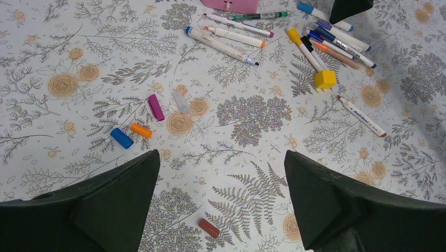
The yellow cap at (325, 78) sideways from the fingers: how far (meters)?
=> Right by 0.179 m
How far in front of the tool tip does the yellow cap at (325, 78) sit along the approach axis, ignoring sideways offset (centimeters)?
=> Approx. 23.9 cm
